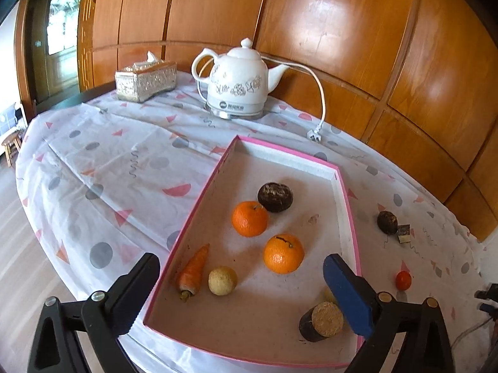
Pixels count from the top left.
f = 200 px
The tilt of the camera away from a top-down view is 48°.
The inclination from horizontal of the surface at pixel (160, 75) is 88°.
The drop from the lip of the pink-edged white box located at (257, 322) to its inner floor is 25 millimeters.
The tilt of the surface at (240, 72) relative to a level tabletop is 63°.
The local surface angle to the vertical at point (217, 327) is 89°.
